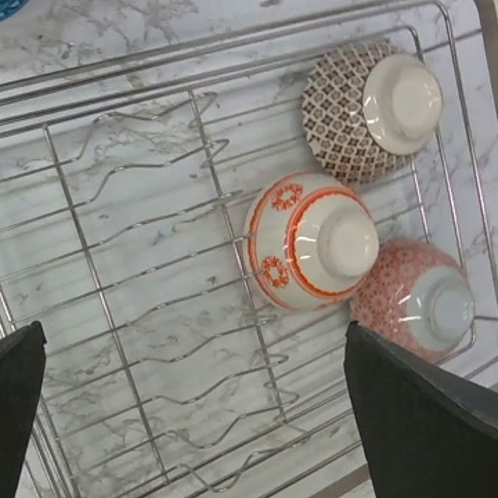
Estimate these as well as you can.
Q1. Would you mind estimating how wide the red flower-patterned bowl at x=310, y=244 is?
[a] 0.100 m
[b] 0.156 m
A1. a

